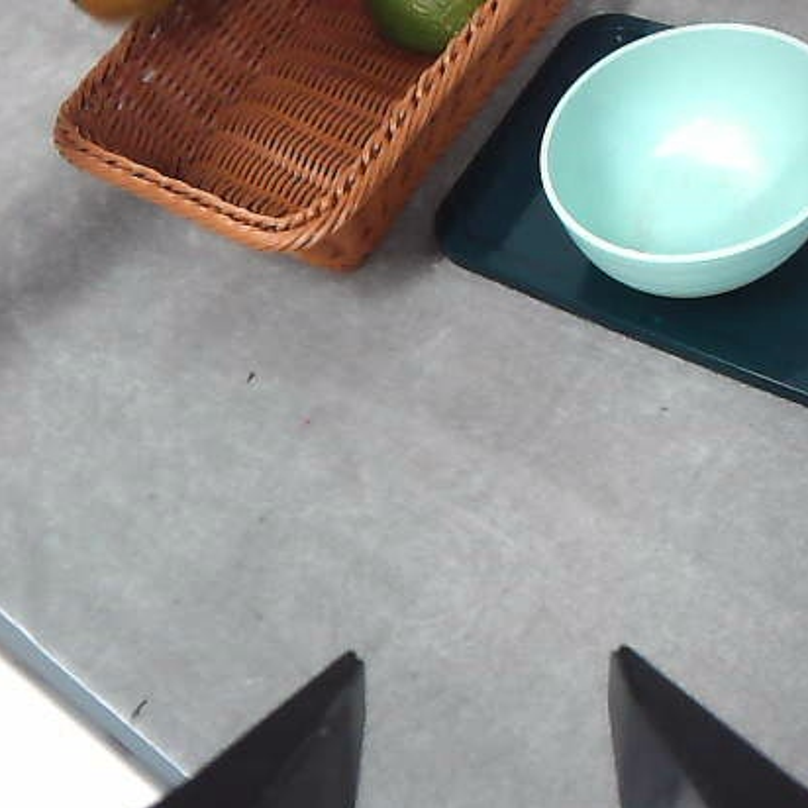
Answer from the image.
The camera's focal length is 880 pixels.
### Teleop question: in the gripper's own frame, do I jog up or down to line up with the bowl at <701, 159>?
up

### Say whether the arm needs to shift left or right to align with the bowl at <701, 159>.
right

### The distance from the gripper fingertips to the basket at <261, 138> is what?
43.7 cm

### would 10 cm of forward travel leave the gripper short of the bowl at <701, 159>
yes

